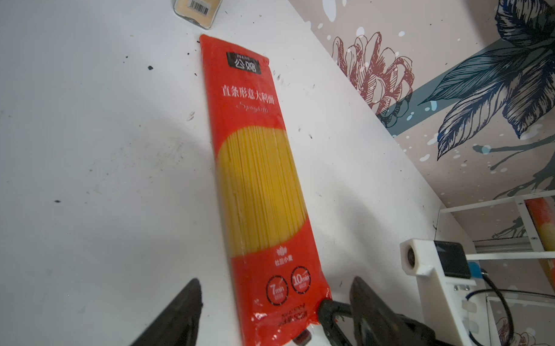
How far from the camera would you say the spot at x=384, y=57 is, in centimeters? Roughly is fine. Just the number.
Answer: 47
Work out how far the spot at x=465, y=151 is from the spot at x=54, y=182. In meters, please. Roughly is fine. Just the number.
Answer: 0.80
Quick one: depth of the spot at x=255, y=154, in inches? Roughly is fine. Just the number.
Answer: 8
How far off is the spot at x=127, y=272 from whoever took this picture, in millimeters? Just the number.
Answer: 133
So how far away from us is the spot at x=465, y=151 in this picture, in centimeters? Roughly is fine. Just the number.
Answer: 57
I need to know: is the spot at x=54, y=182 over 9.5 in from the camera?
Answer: no
